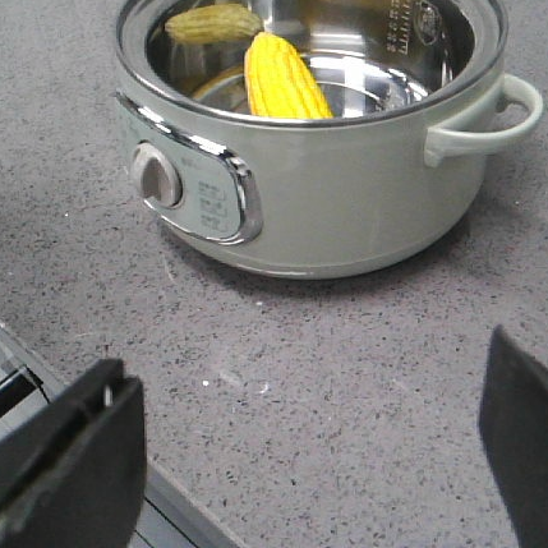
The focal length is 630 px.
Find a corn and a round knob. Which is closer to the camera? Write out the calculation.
Corn: at (225, 21), depth ~ 45.5 cm
Round knob: at (153, 174), depth ~ 35.4 cm
Depths: 35.4 < 45.5
Answer: round knob
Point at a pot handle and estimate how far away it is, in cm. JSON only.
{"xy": [443, 142], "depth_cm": 32.2}
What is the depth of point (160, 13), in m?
0.412
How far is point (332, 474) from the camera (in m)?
0.318
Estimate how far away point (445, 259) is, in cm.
42.0
